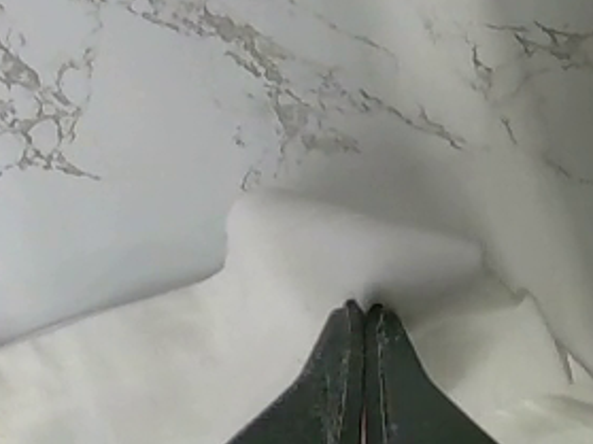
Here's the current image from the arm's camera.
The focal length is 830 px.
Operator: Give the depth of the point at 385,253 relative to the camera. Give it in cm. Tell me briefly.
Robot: Somewhere near 21.2 centimetres.
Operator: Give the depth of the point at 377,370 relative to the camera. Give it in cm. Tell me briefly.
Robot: Somewhere near 11.4 centimetres.
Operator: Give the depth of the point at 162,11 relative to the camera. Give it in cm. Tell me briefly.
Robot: Somewhere near 23.5 centimetres.
